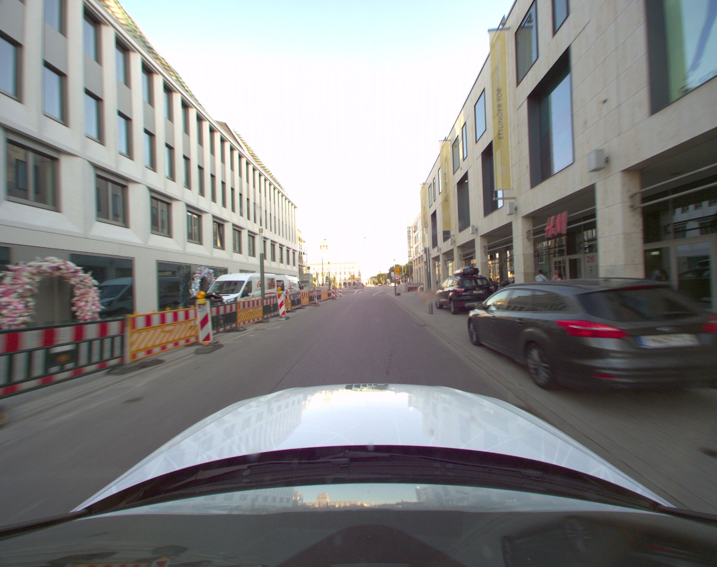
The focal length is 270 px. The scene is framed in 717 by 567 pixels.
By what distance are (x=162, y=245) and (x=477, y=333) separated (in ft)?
50.9

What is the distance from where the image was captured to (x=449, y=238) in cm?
2662

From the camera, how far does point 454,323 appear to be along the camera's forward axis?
388 inches

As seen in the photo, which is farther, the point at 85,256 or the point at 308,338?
the point at 85,256

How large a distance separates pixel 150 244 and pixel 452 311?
14.9m

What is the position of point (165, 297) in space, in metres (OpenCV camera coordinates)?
(-12.49, 0.95, 16.89)

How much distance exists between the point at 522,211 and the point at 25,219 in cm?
1849

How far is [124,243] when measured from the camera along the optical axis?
11738 mm

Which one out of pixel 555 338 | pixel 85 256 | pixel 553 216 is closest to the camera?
pixel 555 338

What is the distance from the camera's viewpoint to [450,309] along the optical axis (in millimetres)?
12425

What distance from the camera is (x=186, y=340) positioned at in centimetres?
706

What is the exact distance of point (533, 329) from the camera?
3907 mm

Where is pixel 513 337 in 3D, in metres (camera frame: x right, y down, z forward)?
(2.48, 0.91, 4.43)

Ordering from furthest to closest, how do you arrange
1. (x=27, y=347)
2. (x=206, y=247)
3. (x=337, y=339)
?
(x=206, y=247) → (x=337, y=339) → (x=27, y=347)

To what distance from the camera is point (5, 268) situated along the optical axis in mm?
8088

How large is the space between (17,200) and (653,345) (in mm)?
15516

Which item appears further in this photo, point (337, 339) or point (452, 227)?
point (452, 227)

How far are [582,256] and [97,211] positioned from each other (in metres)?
21.7

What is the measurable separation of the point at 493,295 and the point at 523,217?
9009mm

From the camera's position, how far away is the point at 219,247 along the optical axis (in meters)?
19.7

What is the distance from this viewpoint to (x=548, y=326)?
364cm

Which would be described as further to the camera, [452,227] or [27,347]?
[452,227]

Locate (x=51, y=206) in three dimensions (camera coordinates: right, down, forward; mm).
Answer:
(-11244, -2696, 9669)
